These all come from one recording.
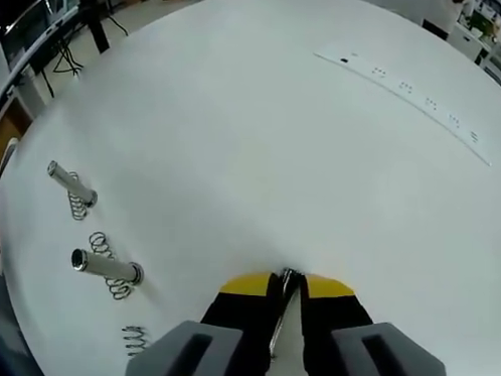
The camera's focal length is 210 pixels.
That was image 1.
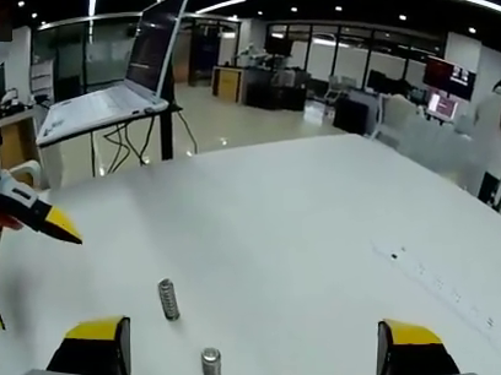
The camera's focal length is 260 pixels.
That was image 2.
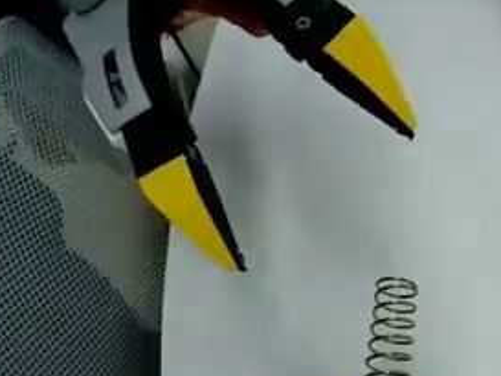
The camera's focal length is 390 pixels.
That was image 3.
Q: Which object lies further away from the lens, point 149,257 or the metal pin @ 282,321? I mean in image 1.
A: point 149,257
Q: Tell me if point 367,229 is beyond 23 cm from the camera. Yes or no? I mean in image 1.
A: No.
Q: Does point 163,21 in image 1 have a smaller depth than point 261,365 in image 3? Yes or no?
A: No.
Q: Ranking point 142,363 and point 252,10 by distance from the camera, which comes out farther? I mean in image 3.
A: point 142,363
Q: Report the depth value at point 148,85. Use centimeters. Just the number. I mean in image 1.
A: 23.1
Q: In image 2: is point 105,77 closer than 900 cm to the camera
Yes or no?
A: Yes.
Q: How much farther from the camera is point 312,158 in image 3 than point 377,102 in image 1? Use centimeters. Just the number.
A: 6.6
